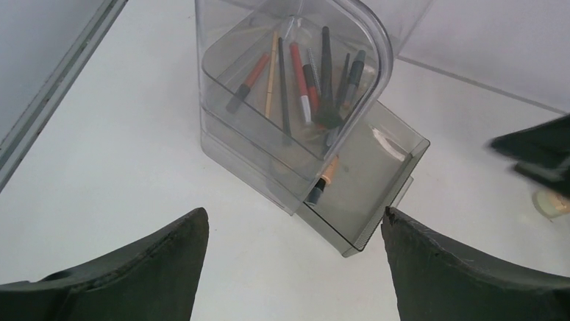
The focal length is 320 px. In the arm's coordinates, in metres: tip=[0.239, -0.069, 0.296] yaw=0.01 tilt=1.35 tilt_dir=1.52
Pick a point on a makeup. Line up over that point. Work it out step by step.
Makeup: at (299, 76)
Going straight down, the gripper lands at: (240, 291)
Offset right in the picture: about 0.049 m
Offset up in the picture: about 0.260 m
Picture right, in the arm's axes = (cos(yaw), sin(yaw)) = (cos(0.01), sin(0.01)) = (1.000, 0.010)
Picture up, in the arm's axes = (-sin(yaw), cos(yaw)) = (-0.010, 1.000)
Move = offset right * picture right + offset up * picture up = 0.049 * (1.000, 0.010) + 0.260 * (-0.010, 1.000) = (0.046, 0.260) m
Target = tip + move = (0.239, -0.069) + (0.046, 0.260) = (0.285, 0.191) m
Distance to move = sqrt(0.046^2 + 0.260^2) = 0.264 m
Lined up to begin with (within 0.02 m)? 0.264 >= 0.02, so no
